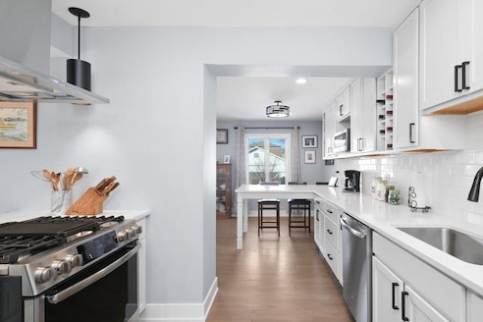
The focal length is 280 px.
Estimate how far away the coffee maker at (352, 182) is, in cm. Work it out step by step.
Endpoints: (352, 169), (352, 191)
True span ≈ 33.2 cm
Span in the image = 191 - 169 = 22 px
Distance from the camera = focal length * true span / span in the image = 280 * 33.2 / 22 = 422.5 cm
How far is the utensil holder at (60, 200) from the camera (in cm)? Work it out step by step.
Endpoints: (61, 189), (61, 214)
True span ≈ 19.2 cm
Span in the image = 214 - 189 = 25 px
Distance from the camera = focal length * true span / span in the image = 280 * 19.2 / 25 = 215.0 cm
